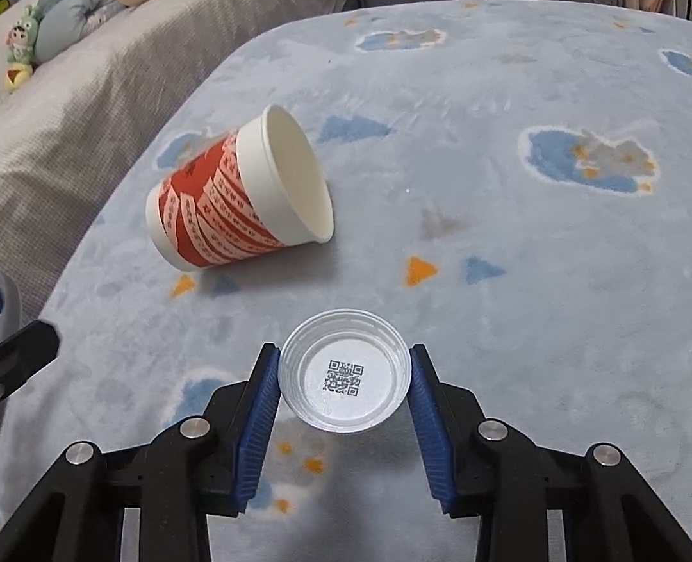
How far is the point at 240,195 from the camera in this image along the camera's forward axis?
15.9 cm

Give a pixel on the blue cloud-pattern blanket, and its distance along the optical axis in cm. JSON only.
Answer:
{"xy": [567, 275], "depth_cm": 15.5}

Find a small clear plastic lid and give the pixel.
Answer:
[345, 377]

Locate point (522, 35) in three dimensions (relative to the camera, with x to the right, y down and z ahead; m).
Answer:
(0.162, -0.220, 0.280)

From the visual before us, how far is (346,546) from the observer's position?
0.400ft

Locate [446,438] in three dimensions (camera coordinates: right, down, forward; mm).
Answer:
(21, 34, 78)

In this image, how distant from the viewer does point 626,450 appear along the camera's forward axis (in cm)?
10.9

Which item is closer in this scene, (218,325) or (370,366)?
(370,366)

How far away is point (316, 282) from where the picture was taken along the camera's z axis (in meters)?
0.191

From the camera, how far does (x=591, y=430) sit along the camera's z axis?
0.119 meters

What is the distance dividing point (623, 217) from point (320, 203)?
15.8 cm

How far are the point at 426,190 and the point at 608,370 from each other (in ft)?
0.425

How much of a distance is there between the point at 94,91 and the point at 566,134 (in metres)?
0.623

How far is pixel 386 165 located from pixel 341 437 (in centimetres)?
15.3

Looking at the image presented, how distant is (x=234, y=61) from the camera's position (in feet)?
1.313

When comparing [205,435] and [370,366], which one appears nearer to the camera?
[205,435]

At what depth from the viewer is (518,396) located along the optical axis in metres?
0.136

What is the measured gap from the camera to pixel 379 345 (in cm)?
12.6

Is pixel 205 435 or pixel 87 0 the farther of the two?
pixel 87 0
